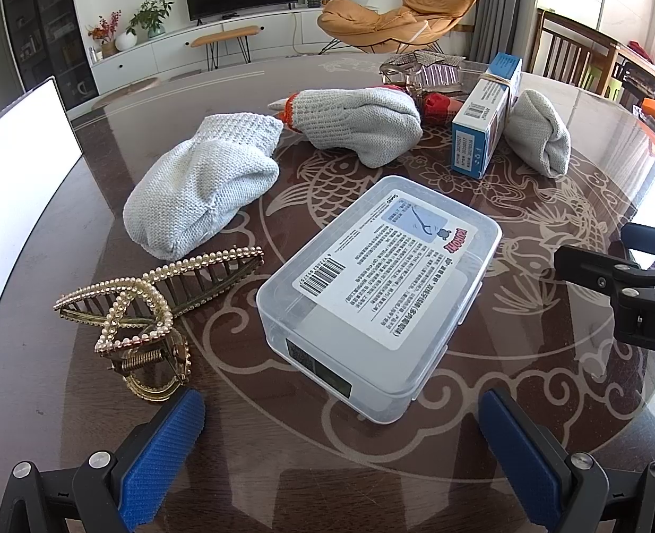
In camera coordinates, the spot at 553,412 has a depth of 99 mm.
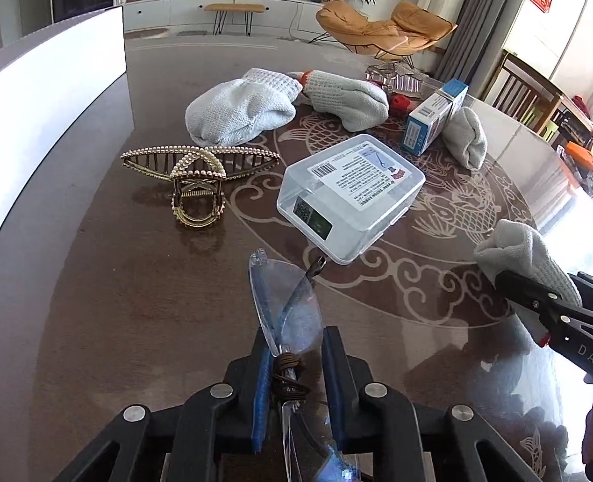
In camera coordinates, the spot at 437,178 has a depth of 245 mm.
